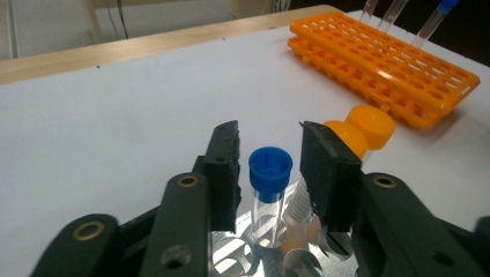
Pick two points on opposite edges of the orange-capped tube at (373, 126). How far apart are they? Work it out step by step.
Real span ≈ 2.0 cm
Edge pixels: (354, 107), (387, 140)
Span in pixels = √((387 − 354)² + (140 − 107)²) = 47 px
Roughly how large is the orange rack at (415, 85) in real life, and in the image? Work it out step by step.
Real span ≈ 23.0 cm
Edge pixels: (293, 31), (454, 105)
Span in pixels = √((454 − 293)² + (105 − 31)²) = 177 px
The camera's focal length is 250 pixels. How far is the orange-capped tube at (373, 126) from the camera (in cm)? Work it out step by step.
Distance = focal length × real span / span in pixels = 250 × 2.0 / 47 = 10.6 cm
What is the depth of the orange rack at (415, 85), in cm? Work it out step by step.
Distance = focal length × real span / span in pixels = 250 × 23.0 / 177 = 32.5 cm
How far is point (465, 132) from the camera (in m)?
0.322
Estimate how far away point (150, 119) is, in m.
0.277
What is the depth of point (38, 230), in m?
0.185
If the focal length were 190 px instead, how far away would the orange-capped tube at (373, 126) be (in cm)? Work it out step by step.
Distance = focal length × real span / span in pixels = 190 × 2.0 / 47 = 8.1 cm
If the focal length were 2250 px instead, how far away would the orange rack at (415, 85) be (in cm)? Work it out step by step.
Distance = focal length × real span / span in pixels = 2250 × 23.0 / 177 = 292.4 cm
